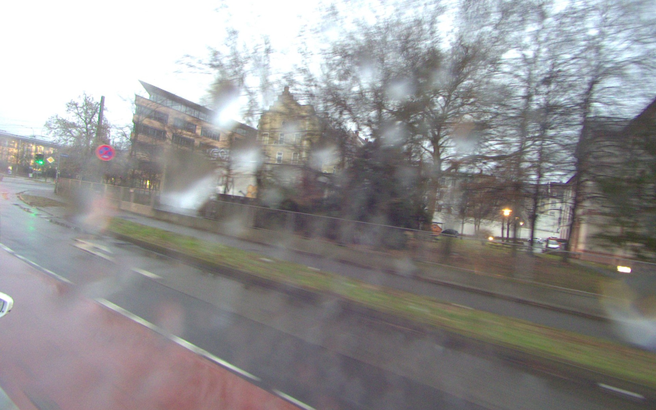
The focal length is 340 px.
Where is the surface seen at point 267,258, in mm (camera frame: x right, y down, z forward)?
(-1717, 1185, 9286)

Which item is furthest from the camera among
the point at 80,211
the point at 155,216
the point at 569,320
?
the point at 155,216

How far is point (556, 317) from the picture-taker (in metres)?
6.67

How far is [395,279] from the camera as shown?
8.68m

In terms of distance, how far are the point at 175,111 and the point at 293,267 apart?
362 inches

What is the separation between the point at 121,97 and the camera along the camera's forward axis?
13.2 metres

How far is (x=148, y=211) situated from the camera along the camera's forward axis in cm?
1795

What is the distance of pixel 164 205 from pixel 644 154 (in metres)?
18.5

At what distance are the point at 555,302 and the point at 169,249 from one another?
928 cm

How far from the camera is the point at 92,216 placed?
15.3 metres

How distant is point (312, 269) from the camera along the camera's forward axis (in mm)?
8376

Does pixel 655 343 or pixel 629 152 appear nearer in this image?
pixel 655 343

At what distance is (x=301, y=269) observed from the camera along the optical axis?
325 inches

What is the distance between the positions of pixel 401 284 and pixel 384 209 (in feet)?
26.9

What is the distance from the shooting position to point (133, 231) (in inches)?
446

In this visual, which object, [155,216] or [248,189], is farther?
[248,189]

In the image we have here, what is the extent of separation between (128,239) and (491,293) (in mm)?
10105

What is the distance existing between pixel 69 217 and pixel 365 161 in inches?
540

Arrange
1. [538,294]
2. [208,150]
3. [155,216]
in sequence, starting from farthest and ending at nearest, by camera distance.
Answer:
[155,216] > [208,150] > [538,294]

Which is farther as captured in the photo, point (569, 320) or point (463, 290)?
point (463, 290)

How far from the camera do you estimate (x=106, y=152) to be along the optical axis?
43.5 ft

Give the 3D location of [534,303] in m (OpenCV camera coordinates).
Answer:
(4.62, 1.93, 7.60)

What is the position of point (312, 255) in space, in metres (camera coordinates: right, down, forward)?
(-0.54, 1.30, 10.91)
